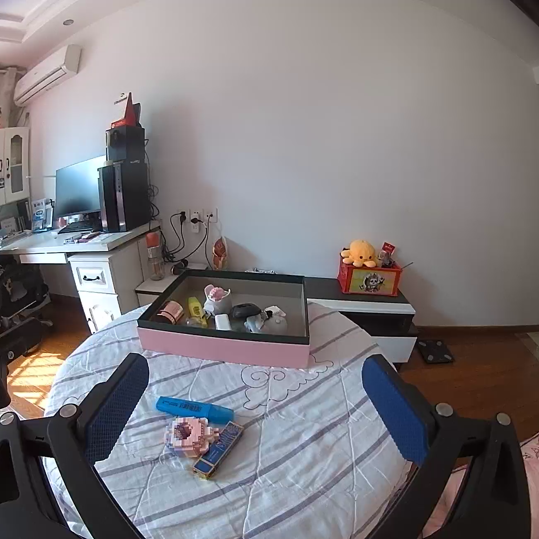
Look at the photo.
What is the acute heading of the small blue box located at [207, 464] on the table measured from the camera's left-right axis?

approximately 65°

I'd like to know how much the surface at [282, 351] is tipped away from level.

approximately 86°

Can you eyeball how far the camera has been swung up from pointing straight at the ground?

approximately 69°

